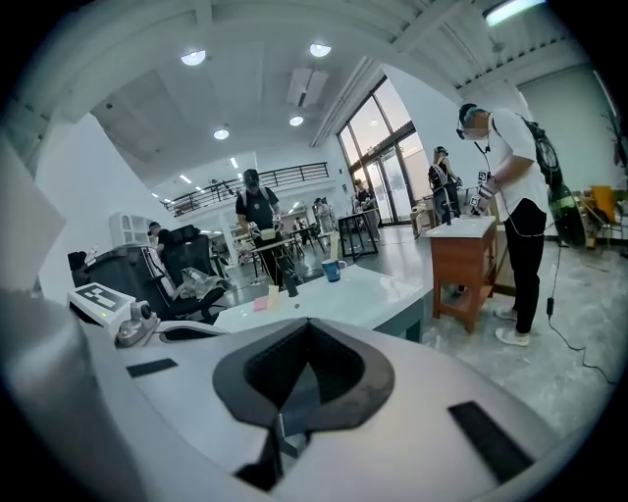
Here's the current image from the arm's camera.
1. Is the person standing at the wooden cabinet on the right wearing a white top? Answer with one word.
Yes
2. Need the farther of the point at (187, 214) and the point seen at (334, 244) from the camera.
point at (187, 214)
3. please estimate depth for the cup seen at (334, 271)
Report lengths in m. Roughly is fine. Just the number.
0.6
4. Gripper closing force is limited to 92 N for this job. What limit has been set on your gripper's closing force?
My gripper's closing force is limited to 92 N.
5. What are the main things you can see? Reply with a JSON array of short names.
["white table", "blue mug", "wooden cabinet", "people", "black chairs", "ceiling lights", "tall windows", "railing", "black cable"]
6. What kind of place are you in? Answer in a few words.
A large indoor workspace
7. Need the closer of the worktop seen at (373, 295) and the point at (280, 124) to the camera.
worktop seen at (373, 295)
